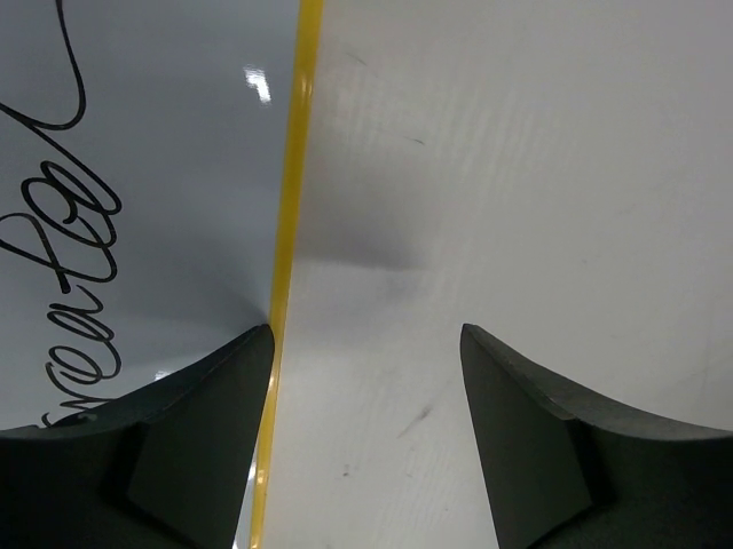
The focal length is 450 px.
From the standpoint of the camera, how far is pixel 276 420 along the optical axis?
0.593ft

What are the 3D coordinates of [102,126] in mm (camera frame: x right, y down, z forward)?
(-66, -39, 111)

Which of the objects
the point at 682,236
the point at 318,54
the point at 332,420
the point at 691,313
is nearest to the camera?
the point at 318,54

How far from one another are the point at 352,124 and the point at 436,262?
2.44 inches

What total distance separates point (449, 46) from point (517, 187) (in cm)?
5.7

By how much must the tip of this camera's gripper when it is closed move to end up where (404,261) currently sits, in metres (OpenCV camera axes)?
(0.015, -0.025, 0.014)

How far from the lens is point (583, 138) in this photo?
0.165m

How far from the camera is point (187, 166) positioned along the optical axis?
0.122m

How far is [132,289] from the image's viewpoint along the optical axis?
0.134m

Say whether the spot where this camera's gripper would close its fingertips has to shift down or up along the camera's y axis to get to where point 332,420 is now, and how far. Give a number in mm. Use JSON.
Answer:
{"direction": "down", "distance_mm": 42}

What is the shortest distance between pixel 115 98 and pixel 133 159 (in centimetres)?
1.5

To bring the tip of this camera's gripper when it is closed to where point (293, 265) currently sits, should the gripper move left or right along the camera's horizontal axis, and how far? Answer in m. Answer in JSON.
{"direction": "left", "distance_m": 0.023}

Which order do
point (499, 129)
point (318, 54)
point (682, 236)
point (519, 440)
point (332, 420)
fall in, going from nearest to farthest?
1. point (519, 440)
2. point (318, 54)
3. point (499, 129)
4. point (332, 420)
5. point (682, 236)

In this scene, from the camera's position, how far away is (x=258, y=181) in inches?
5.15

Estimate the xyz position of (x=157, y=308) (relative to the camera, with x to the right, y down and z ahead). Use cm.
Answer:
(-6.6, 0.8, 14.0)

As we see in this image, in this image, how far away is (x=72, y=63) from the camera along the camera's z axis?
10.3 cm

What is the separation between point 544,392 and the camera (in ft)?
0.287

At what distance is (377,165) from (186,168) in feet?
0.185

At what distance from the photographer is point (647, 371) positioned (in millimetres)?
272

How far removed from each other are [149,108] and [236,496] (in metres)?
0.100

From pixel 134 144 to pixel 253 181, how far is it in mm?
32

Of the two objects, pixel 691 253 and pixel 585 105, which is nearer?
pixel 585 105

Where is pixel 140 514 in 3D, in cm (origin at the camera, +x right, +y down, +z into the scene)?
(-3.5, 3.5, 6.7)

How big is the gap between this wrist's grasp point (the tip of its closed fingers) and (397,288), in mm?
27

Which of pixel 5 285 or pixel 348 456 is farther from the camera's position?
pixel 348 456

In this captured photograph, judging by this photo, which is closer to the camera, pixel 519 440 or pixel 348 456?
pixel 519 440

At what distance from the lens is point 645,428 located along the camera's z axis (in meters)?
0.065
